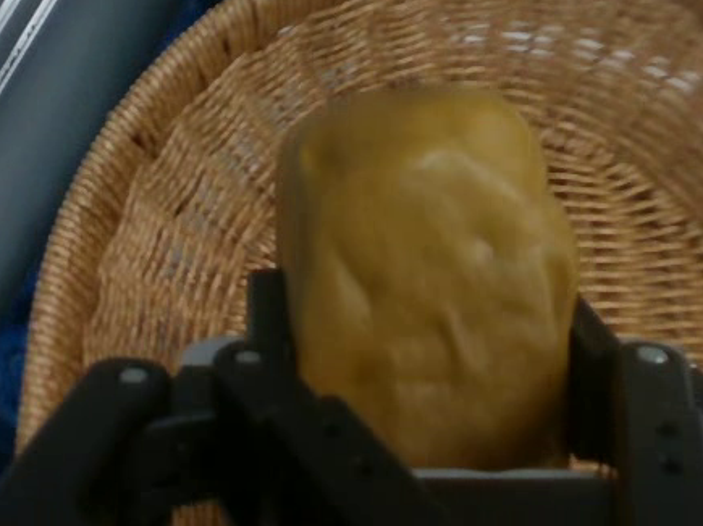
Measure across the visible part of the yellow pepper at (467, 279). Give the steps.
True size ~ 4.4 cm
Edges: (286, 279), (576, 279)
Size in pixels = 576 - 286 = 290 px
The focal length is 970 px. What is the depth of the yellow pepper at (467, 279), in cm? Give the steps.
Depth = focal length * true size / size in pixels = 970 * 4.4 / 290 = 14.7 cm
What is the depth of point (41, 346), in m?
0.276
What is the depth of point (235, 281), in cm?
33.0
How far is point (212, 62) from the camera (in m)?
0.311
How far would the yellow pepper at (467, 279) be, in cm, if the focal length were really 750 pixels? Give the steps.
Depth = focal length * true size / size in pixels = 750 * 4.4 / 290 = 11.4 cm
